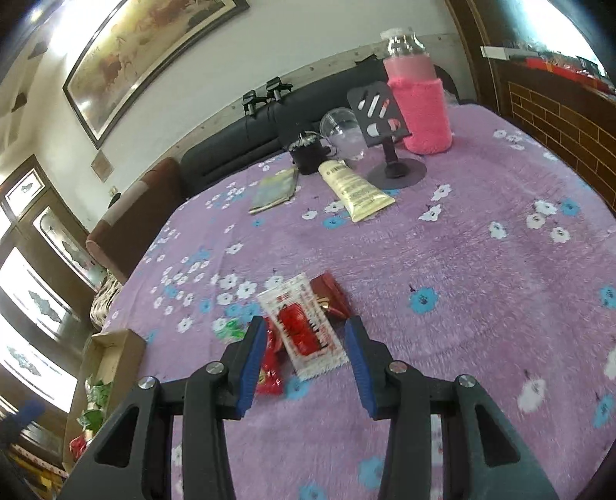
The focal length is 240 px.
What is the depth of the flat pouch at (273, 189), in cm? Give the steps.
True size ≈ 8.9 cm
Opposite edges: (252, 199), (298, 179)
Apparent size = √((298 − 252)² + (199 − 179)²) = 50 px
Distance = focal length × true size ÷ apparent size = 240 × 8.9 ÷ 50 = 42.7 cm
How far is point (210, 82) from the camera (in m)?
1.162
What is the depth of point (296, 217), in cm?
31.0
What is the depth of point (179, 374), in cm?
21.0
